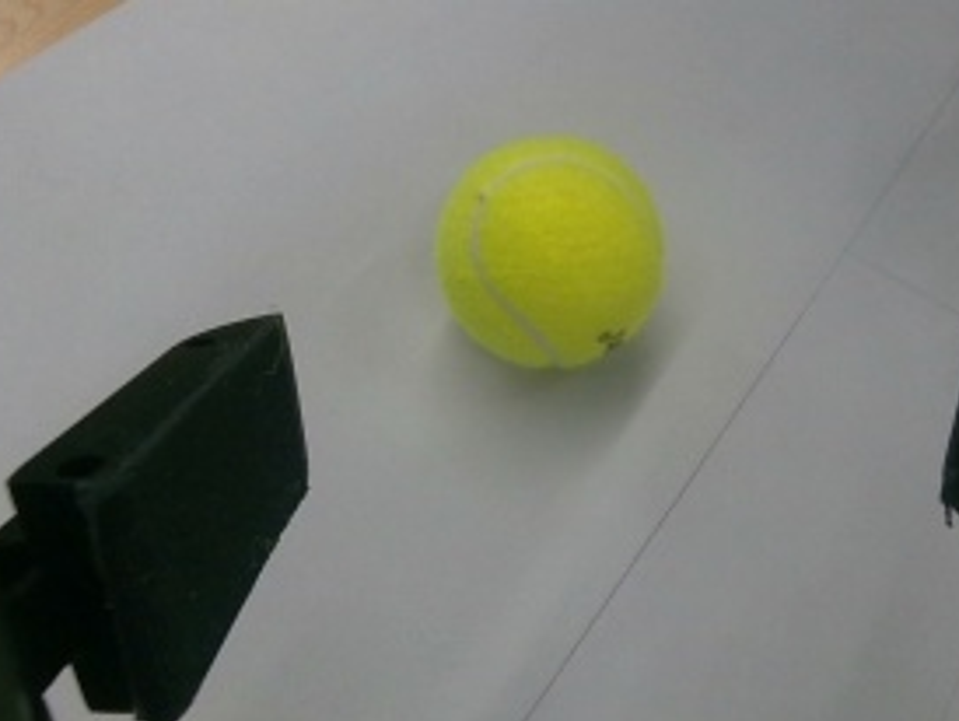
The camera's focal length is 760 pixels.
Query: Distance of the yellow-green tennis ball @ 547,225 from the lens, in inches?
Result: 8 inches
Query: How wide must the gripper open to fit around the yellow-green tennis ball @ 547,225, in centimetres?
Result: 6 centimetres
